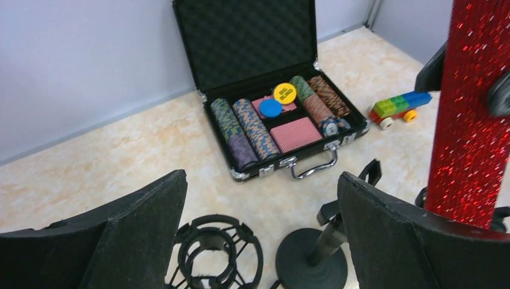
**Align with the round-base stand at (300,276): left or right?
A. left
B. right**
B

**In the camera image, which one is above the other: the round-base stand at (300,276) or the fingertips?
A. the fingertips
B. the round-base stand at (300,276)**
A

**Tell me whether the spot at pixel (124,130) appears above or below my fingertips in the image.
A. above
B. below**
A

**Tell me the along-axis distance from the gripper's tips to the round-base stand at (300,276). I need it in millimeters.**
16 millimeters.

